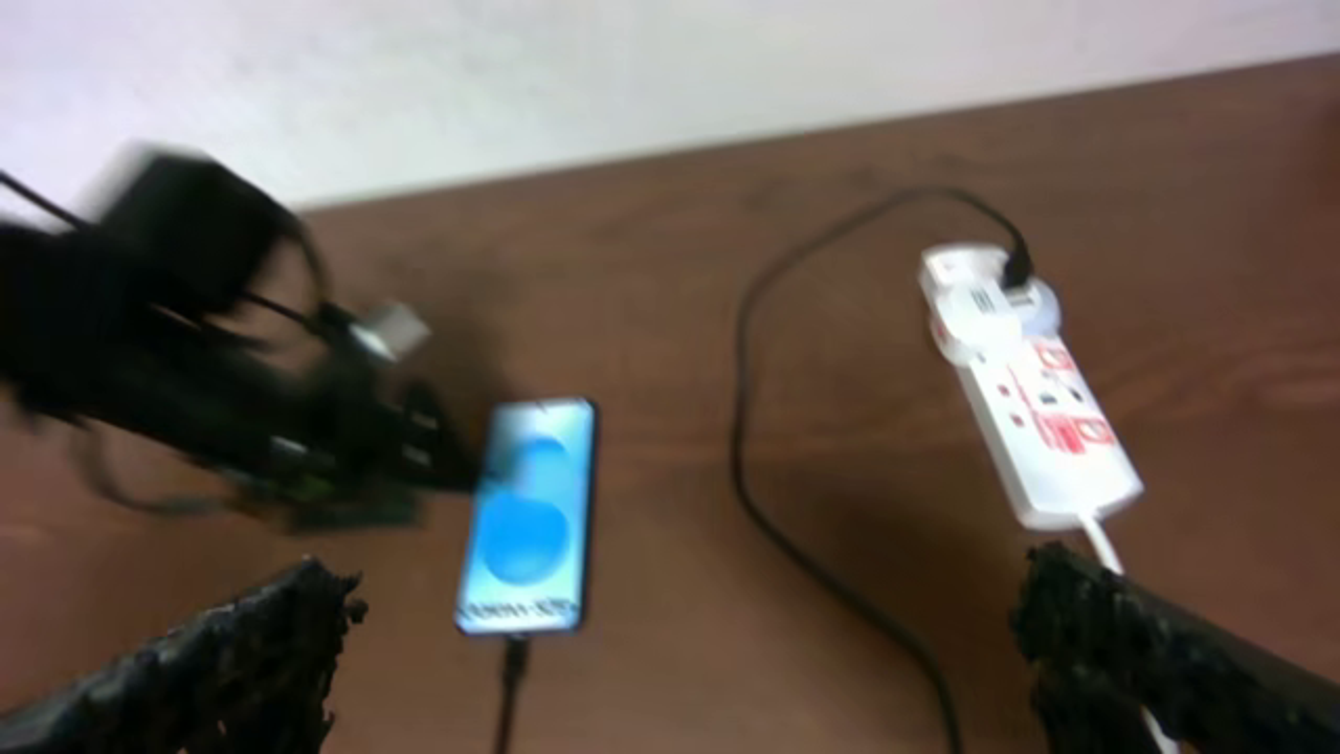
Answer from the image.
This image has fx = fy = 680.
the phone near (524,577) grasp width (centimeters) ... 7.6
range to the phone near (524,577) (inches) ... 16.0
